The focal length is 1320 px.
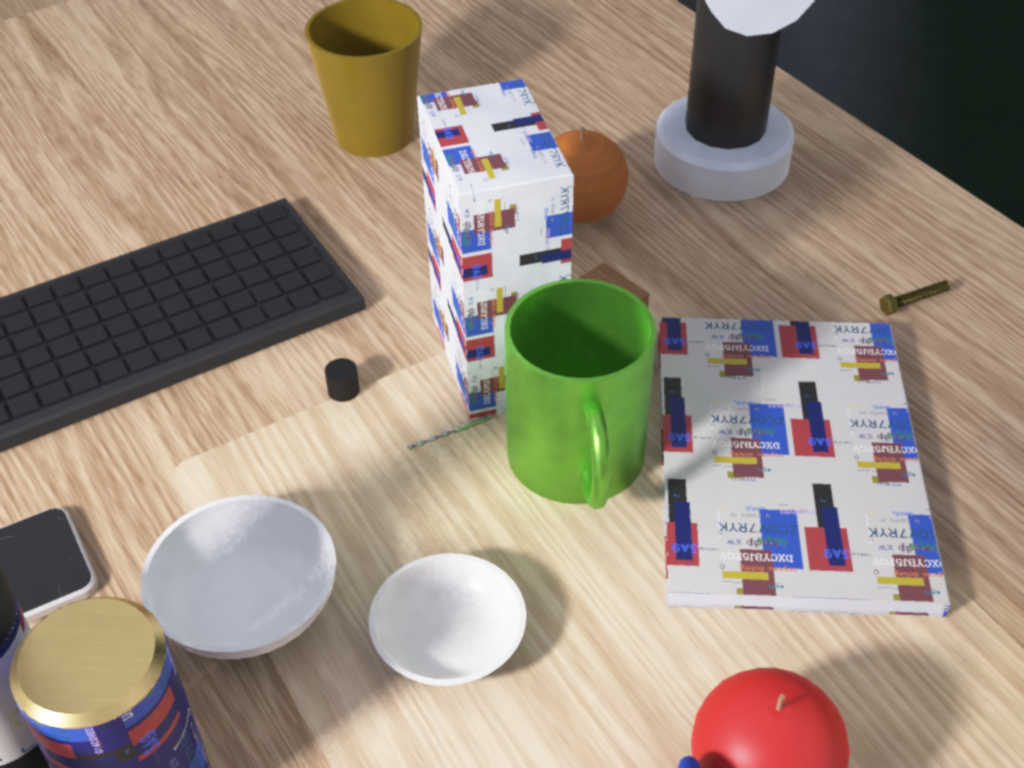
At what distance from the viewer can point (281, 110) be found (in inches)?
42.24

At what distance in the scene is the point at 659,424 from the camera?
0.823m

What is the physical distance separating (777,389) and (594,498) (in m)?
0.168

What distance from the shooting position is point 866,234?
0.953 meters

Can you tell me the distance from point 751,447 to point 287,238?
0.360m

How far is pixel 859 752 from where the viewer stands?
664 mm

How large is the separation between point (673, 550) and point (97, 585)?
322mm

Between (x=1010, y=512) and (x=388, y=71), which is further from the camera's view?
(x=388, y=71)

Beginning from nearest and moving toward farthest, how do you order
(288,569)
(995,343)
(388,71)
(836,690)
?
1. (836,690)
2. (288,569)
3. (995,343)
4. (388,71)

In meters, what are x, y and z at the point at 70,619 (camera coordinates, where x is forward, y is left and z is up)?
(0.580, 0.193, -0.103)

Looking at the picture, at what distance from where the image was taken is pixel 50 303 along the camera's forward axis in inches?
34.83

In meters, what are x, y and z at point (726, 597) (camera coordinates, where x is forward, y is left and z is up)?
(0.721, -0.117, -0.116)

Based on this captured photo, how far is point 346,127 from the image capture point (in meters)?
1.007

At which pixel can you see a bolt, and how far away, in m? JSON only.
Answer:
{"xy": [907, 298], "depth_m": 0.891}

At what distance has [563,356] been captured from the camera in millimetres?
805

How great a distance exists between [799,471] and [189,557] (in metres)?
0.354

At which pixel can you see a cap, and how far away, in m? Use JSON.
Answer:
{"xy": [342, 380], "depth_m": 0.826}

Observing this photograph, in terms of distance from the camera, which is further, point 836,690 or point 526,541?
point 526,541

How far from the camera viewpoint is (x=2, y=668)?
0.585m
